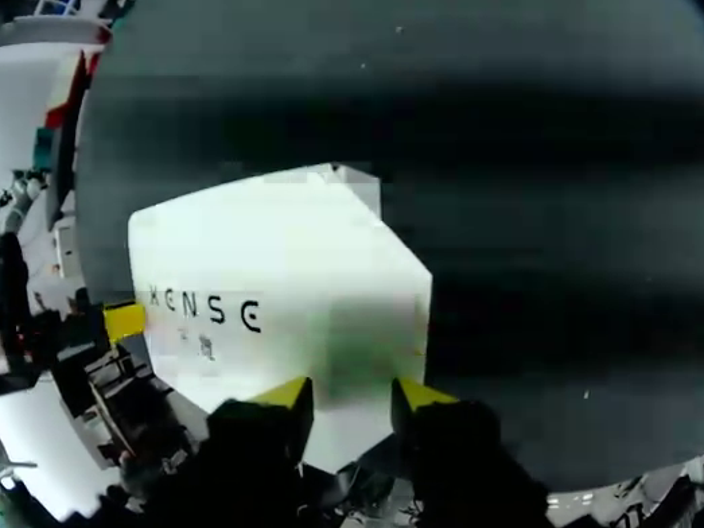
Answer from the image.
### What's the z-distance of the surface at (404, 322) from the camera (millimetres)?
102 millimetres

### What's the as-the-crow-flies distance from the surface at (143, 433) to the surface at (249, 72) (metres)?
2.918 metres

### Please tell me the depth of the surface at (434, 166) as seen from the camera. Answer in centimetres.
12.1 centimetres

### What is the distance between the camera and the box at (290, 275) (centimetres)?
11.8 centimetres

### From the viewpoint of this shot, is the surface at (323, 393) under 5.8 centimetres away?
no

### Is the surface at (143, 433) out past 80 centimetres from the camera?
yes

